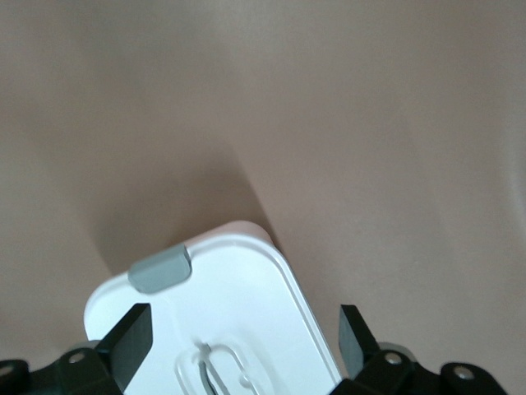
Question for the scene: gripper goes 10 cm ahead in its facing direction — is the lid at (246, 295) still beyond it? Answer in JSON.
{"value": true}
